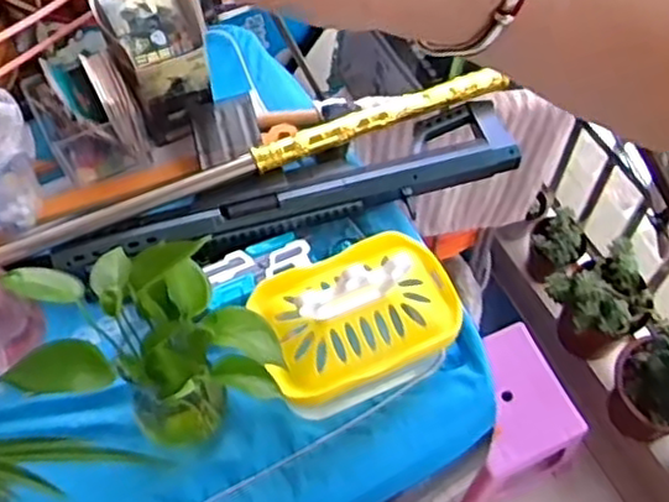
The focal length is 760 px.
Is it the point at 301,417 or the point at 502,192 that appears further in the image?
the point at 502,192

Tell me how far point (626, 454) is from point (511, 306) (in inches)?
15.07

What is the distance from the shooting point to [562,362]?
1644 millimetres

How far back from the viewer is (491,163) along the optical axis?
0.83m

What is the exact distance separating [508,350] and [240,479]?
0.88 metres

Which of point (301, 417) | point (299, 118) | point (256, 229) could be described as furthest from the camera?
point (299, 118)

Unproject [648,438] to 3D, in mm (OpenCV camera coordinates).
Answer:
(587, 350, 1405)

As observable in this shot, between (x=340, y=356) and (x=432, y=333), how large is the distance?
8.3cm

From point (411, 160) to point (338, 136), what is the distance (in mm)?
84

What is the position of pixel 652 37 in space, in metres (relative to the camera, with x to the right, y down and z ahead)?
(0.118, -0.080, 0.280)

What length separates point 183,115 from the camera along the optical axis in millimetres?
875

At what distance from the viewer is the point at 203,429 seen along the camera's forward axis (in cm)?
70.8

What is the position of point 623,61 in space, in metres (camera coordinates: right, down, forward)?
(0.112, -0.074, 0.292)

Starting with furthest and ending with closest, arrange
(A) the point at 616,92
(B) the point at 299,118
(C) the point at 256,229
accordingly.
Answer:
1. (B) the point at 299,118
2. (C) the point at 256,229
3. (A) the point at 616,92

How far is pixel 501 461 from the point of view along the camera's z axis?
1462 mm

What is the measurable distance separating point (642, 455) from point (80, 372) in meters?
1.26

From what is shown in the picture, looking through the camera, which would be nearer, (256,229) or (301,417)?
(301,417)

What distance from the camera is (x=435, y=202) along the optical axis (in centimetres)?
108.2

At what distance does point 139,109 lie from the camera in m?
0.84

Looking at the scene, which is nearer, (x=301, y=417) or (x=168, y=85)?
(x=301, y=417)

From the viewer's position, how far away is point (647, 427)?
1.35 meters

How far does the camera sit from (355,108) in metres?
0.88

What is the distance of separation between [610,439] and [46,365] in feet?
4.18
